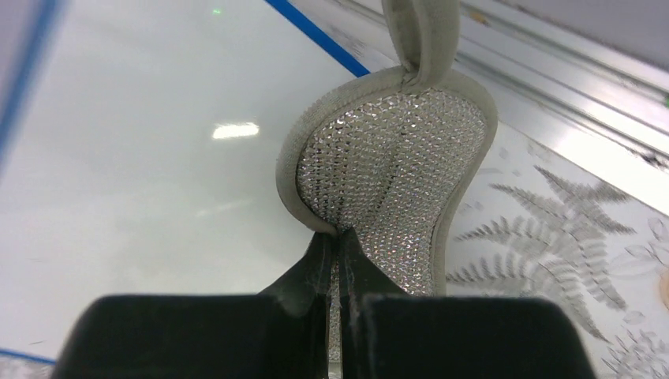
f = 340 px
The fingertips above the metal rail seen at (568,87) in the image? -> No.
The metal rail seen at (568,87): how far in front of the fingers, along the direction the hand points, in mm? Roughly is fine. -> 108 mm.
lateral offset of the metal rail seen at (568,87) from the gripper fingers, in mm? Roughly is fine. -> Right 147 mm.
